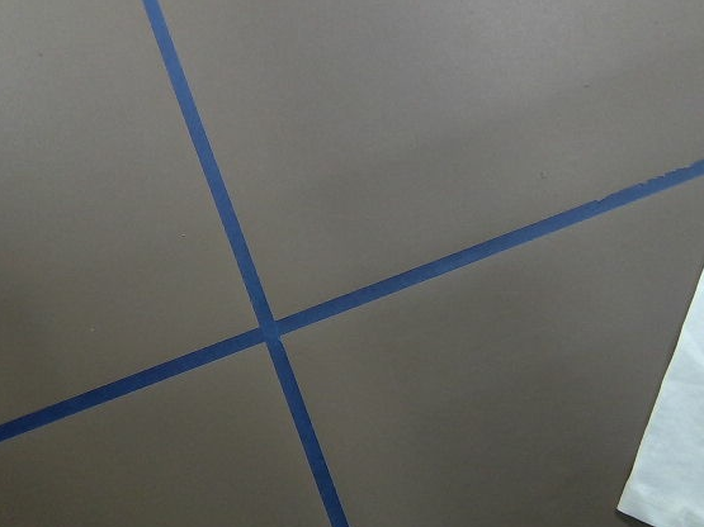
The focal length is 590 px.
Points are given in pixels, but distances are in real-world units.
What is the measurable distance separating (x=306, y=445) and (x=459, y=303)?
0.435ft

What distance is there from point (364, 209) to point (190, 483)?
20.4 centimetres

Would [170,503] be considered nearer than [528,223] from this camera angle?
Yes

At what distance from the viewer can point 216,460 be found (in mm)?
365

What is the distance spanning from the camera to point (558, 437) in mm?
374

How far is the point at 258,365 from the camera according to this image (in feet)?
1.22

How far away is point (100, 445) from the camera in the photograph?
0.36 m

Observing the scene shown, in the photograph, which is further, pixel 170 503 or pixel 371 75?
pixel 371 75

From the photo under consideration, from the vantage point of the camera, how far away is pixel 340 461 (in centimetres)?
36.8

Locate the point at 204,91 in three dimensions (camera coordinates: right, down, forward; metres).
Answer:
(-0.098, -0.115, 0.393)

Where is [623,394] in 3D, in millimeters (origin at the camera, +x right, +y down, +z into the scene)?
(173, 84, 379)

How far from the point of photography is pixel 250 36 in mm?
399

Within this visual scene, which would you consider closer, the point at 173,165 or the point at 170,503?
the point at 170,503

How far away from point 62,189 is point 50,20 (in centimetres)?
11.8

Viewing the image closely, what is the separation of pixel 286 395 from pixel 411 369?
81 mm

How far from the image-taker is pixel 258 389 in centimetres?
37.1

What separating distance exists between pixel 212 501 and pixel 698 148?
1.282 feet

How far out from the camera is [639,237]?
39.1 centimetres

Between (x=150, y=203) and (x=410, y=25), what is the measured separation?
8.34 inches

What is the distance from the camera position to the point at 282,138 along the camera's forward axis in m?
0.39

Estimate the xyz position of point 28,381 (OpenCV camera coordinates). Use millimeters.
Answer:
(-204, 75, 367)
